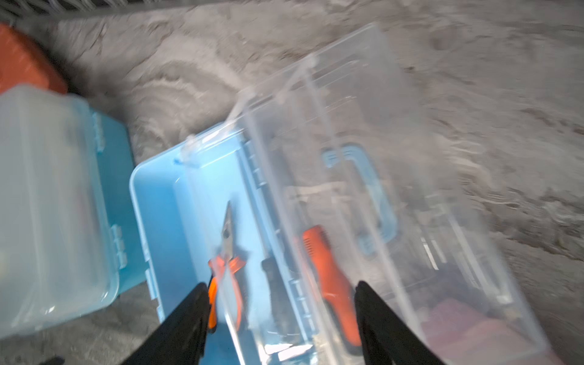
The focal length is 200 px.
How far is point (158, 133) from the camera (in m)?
0.343
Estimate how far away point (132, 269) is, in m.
0.275
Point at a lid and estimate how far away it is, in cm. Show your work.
Location: (59, 278)
Endpoints: (59, 95), (59, 322)
Span in pixels = 322 - 95 = 227 px
Actual span ~ 26.1 cm
Distance = focal length * actual span / span in pixels = 200 * 26.1 / 227 = 23.0 cm
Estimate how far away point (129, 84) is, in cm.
36.9
